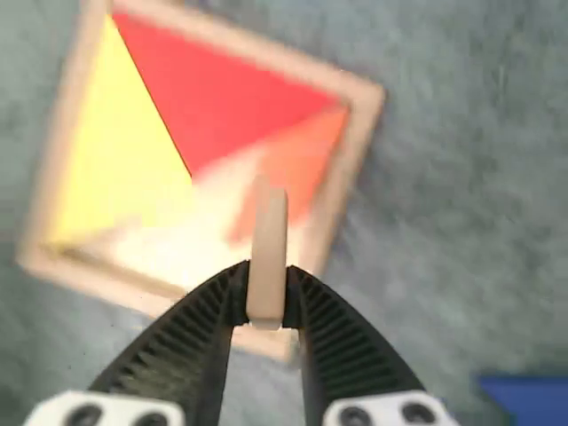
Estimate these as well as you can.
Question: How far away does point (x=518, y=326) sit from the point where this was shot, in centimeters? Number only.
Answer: 18.0

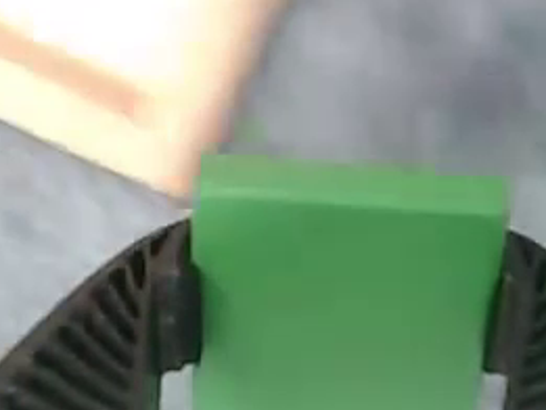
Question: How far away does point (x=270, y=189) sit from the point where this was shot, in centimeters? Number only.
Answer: 11.5

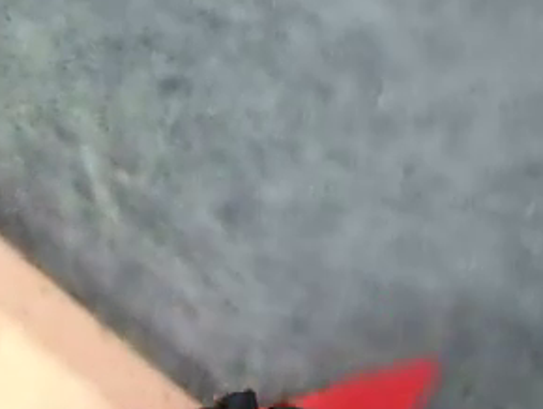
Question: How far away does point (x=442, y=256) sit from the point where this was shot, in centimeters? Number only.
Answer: 18.4

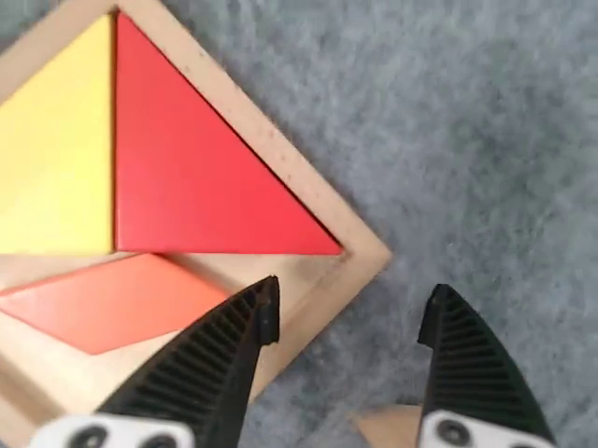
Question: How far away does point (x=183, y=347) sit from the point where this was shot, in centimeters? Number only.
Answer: 9.5

